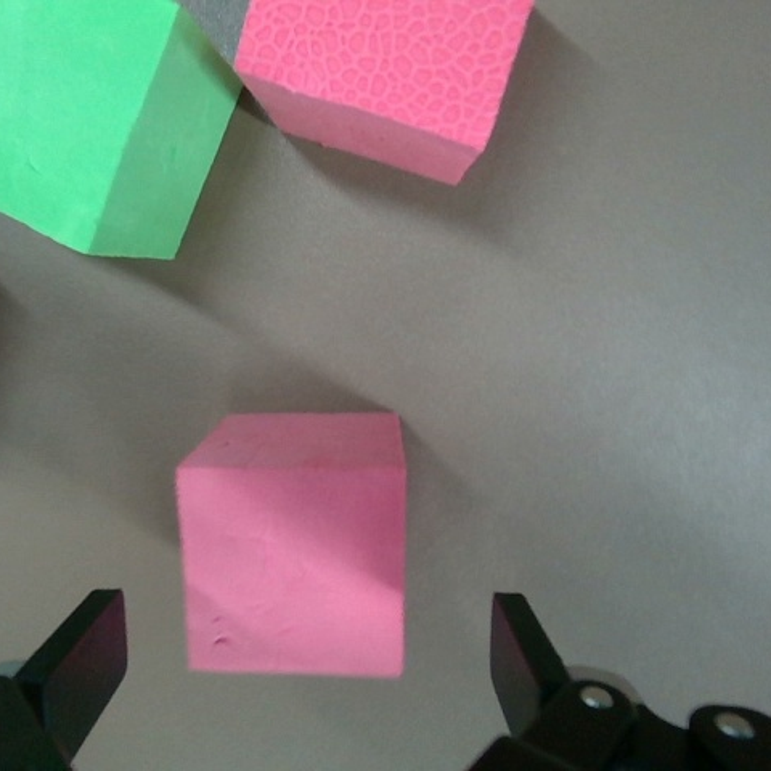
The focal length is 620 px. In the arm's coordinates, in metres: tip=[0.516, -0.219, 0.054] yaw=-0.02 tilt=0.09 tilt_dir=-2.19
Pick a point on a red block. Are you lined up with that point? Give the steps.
Red block: pixel (294, 543)
Where the gripper would land: (308, 625)
Offset right in the picture ≈ -0.003 m
Offset up in the picture ≈ 0.024 m
Picture right, in the arm's axes = (cos(yaw), sin(yaw)) = (cos(-0.02), sin(-0.02)) = (1.000, -0.020)
Picture up, in the arm's axes = (-sin(yaw), cos(yaw)) = (0.020, 1.000)
Move = offset right × picture right + offset up × picture up = -0.003 × (1.000, -0.020) + 0.024 × (0.020, 1.000) = (-0.003, 0.024) m
New position = tip + move = (0.516, -0.219) + (-0.003, 0.024) = (0.513, -0.195) m
Length of the move = √((-0.003)² + 0.024²) = 0.024 m
Lined up (within 0.02 m)? 0.024 ≥ 0.02, so no
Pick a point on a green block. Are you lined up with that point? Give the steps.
Green block: pixel (39, 121)
Where the gripper would land: (308, 625)
Offset right in the picture ≈ -0.061 m
Offset up in the picture ≈ 0.129 m
Picture right, in the arm's axes = (cos(yaw), sin(yaw)) = (cos(-0.02), sin(-0.02)) = (1.000, -0.020)
Picture up, in the arm's axes = (-sin(yaw), cos(yaw)) = (0.020, 1.000)
Move = offset right × picture right + offset up × picture up = -0.061 × (1.000, -0.020) + 0.129 × (0.020, 1.000) = (-0.058, 0.130) m
New position = tip + move = (0.516, -0.219) + (-0.058, 0.130) = (0.458, -0.089) m
Length of the move = √((-0.058)² + 0.130²) = 0.142 m
Lined up (within 0.02 m)? 0.142 ≥ 0.02, so no
